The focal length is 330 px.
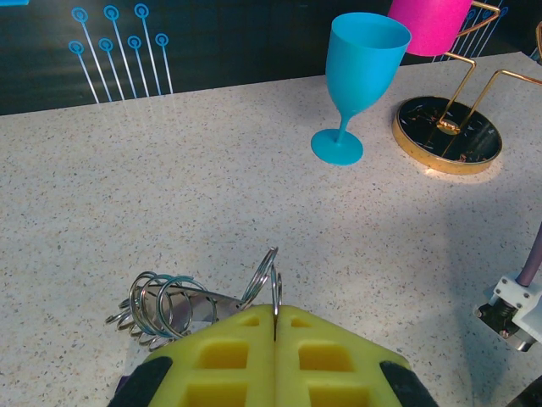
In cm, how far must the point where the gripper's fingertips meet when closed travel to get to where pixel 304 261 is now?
27.2

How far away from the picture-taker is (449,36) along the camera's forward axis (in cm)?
36.0

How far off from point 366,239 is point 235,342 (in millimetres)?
334

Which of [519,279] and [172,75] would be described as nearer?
[519,279]

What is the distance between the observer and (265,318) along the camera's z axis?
0.081 meters

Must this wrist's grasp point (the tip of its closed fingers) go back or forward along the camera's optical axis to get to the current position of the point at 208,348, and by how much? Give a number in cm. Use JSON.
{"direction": "back", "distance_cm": 2.2}

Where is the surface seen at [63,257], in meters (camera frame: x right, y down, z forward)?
(-0.218, 0.057, 0.344)

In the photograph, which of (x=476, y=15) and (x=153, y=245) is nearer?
(x=153, y=245)

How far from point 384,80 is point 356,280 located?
21.5cm

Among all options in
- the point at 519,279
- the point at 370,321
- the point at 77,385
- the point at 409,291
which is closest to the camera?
the point at 519,279

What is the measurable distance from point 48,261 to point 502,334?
1.345ft

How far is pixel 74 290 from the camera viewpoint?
324mm

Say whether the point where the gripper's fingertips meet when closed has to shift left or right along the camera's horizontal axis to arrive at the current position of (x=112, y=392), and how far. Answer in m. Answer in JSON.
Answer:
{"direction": "left", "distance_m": 0.135}

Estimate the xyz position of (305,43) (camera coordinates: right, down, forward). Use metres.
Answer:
(0.056, -0.258, 0.532)

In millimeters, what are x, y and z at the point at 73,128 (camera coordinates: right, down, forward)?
(-279, -105, 461)

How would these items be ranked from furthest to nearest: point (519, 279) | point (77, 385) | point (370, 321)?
point (370, 321) → point (77, 385) → point (519, 279)

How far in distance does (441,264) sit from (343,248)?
0.112 m

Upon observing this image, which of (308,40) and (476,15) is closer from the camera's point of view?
(308,40)

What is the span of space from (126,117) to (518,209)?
55.6 cm

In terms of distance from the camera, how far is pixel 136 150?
0.443 m

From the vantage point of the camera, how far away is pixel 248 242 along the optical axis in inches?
14.56

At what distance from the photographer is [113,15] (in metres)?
0.418

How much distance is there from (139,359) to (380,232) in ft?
0.937

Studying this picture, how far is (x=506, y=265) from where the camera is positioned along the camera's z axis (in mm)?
375

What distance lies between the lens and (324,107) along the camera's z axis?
529 mm

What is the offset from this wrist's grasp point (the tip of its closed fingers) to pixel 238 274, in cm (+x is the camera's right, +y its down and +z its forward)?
(-3.5, 4.0, 25.3)

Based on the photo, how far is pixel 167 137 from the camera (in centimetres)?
46.2
